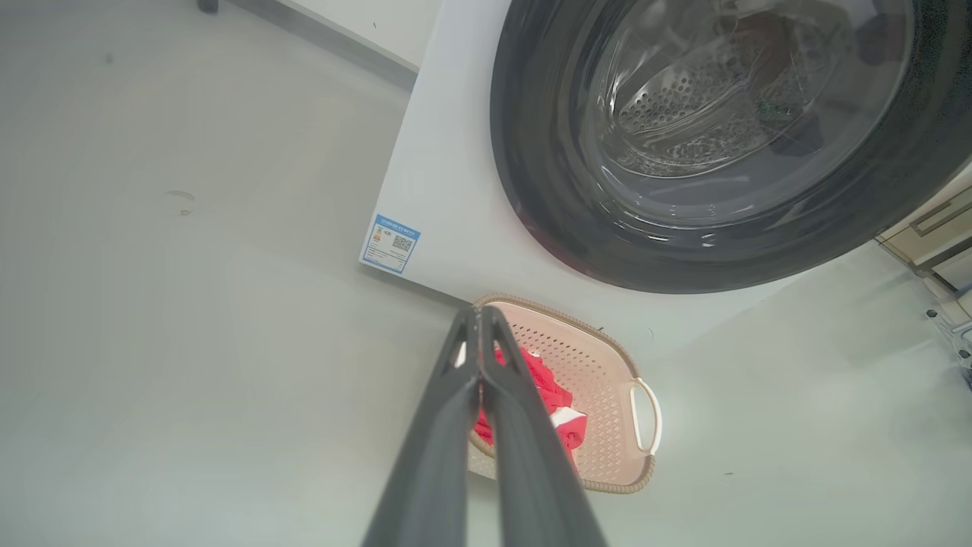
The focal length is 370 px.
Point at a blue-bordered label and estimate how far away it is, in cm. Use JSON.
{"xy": [392, 238], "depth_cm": 57.8}
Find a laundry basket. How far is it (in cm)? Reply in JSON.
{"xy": [588, 362], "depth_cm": 64.3}
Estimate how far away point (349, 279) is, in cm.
64.0
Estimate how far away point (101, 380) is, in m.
0.411
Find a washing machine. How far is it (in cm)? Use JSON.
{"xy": [659, 149], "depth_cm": 44.9}
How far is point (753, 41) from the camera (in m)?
0.356
